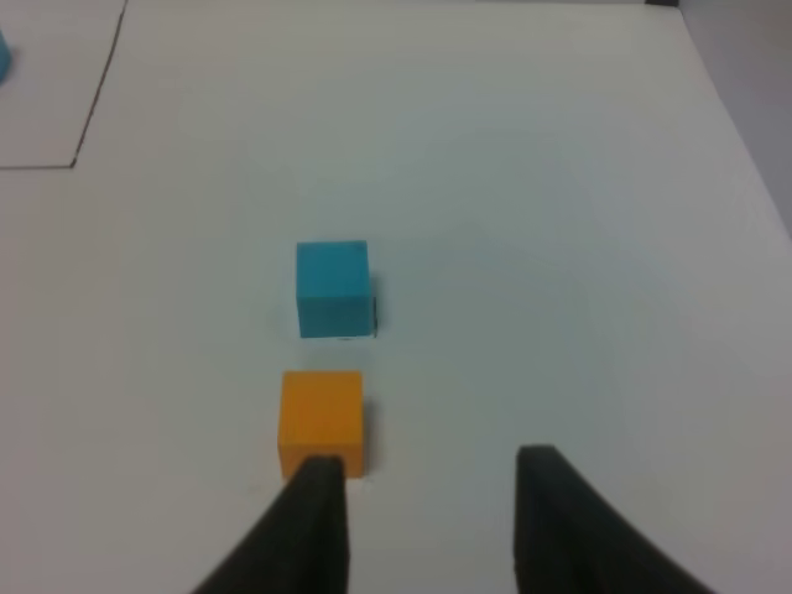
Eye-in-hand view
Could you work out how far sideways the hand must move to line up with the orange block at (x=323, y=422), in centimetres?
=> left 3.7 cm
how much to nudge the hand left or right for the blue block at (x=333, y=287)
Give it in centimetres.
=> left 3.6 cm
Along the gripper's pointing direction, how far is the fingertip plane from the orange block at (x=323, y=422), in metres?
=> 0.206 m
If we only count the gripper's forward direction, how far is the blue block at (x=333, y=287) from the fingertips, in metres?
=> 0.276 m
